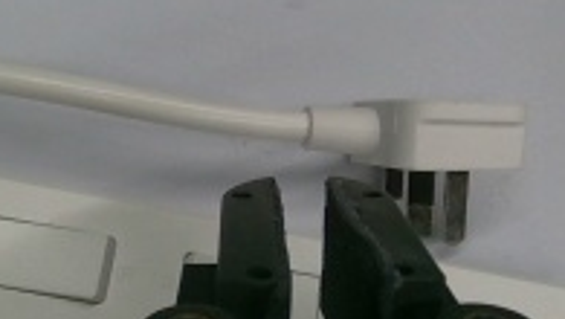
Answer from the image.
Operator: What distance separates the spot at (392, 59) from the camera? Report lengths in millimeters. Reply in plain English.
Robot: In camera coordinates, the spot at (392, 59) has a depth of 192 millimeters.
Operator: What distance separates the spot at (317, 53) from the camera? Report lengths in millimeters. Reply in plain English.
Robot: In camera coordinates, the spot at (317, 53) has a depth of 187 millimeters.
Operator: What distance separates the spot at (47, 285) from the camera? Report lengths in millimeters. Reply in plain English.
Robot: In camera coordinates, the spot at (47, 285) has a depth of 120 millimeters.
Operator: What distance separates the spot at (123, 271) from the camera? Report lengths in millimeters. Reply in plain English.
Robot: In camera coordinates, the spot at (123, 271) has a depth of 125 millimeters.
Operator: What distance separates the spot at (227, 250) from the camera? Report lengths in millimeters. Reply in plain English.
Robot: In camera coordinates, the spot at (227, 250) has a depth of 83 millimeters.
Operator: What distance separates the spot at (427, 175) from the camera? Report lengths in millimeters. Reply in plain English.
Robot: In camera coordinates, the spot at (427, 175) has a depth of 155 millimeters.
